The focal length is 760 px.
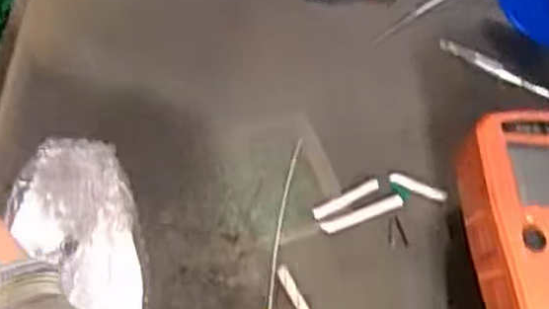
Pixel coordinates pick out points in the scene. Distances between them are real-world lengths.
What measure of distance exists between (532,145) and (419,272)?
7.7cm

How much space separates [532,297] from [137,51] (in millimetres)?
215

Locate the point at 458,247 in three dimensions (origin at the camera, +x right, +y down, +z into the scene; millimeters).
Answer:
(84, 42, 356)

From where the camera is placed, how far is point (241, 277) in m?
0.33

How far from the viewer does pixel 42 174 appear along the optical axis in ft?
1.04

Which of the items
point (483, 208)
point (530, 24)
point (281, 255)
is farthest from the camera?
point (530, 24)

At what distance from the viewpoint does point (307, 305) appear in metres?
0.33

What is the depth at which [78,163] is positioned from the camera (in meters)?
0.32

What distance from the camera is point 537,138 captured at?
31.7cm

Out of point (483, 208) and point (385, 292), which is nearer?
point (483, 208)

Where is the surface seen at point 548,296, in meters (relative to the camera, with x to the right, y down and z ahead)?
(0.097, 0.050, 0.280)

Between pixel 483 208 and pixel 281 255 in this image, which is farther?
pixel 281 255

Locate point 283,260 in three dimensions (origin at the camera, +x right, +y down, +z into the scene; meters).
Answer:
(0.004, 0.046, 0.339)

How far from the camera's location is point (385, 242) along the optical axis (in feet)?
1.16

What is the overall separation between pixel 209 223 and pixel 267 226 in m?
0.03

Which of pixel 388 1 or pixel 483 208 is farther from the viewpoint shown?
pixel 388 1

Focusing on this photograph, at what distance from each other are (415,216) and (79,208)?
0.505 feet

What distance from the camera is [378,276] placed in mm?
346

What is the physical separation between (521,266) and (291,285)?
0.10m

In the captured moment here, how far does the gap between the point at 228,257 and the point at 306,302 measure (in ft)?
0.13

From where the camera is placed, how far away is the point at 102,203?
31.3 centimetres

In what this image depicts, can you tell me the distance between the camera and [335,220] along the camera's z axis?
1.159ft

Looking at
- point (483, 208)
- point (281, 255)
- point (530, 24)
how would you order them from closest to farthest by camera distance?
point (483, 208) < point (281, 255) < point (530, 24)
